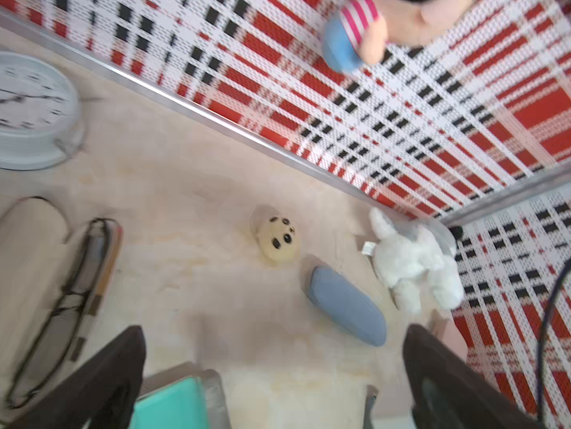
Query: Are my fingertips within 50 centimetres of the teal case seen at 176,402? True or false?
Result: True
